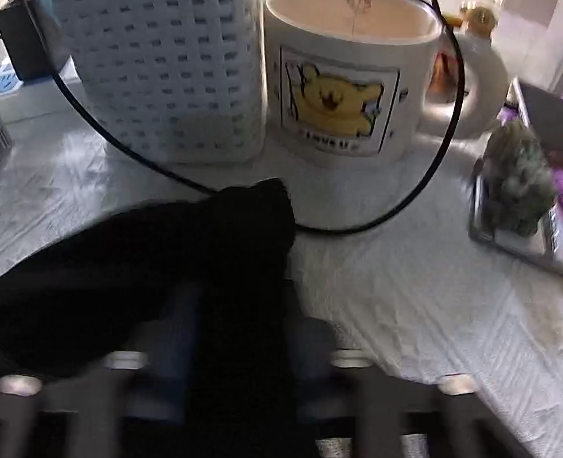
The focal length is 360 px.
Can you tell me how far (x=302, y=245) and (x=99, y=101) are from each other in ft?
0.414

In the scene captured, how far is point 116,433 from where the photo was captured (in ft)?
0.173

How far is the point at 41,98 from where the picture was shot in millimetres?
212

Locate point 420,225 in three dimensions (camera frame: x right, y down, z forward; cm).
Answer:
(7.2, -0.1, 17.4)

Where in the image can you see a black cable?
(437, 162)

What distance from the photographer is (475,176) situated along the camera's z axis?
0.622 feet

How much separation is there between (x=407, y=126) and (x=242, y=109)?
0.086 metres

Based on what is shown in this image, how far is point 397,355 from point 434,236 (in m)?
0.065

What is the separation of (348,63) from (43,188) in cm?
18.7

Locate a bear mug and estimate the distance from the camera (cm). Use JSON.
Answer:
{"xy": [350, 72], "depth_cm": 14.4}

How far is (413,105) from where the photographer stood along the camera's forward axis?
164 mm

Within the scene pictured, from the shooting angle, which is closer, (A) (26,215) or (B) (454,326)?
(B) (454,326)

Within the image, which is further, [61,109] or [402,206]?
[61,109]

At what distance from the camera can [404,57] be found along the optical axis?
0.453ft

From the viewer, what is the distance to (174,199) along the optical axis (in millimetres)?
180

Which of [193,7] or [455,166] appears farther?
[455,166]

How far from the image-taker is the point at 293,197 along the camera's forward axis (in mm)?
181

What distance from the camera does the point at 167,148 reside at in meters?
0.182

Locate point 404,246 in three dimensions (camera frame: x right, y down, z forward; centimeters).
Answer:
(6.0, 0.9, 16.7)

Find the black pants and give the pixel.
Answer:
(124, 268)

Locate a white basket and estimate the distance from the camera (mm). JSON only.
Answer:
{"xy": [159, 48], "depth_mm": 134}
